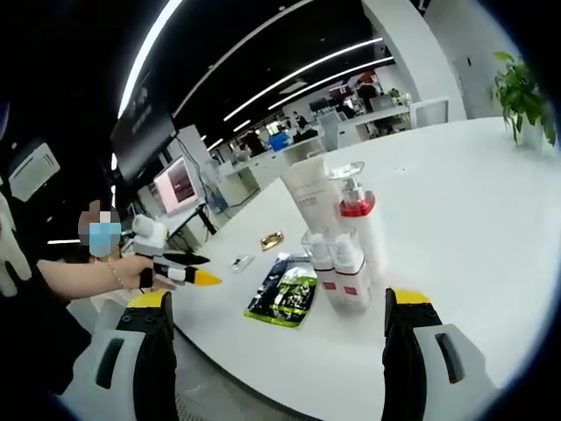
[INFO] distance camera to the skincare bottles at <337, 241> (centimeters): 17
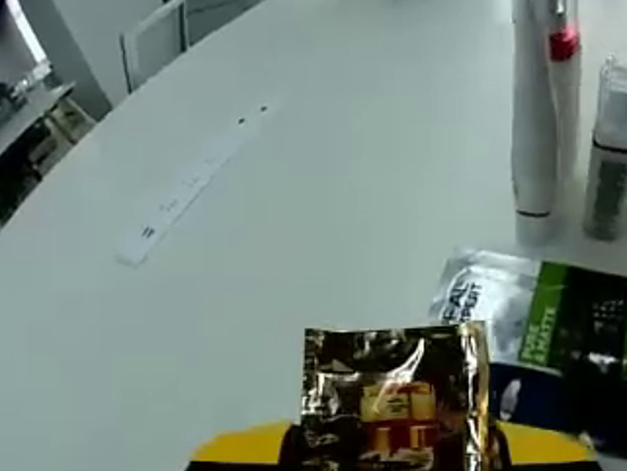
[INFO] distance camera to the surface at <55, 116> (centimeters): 259
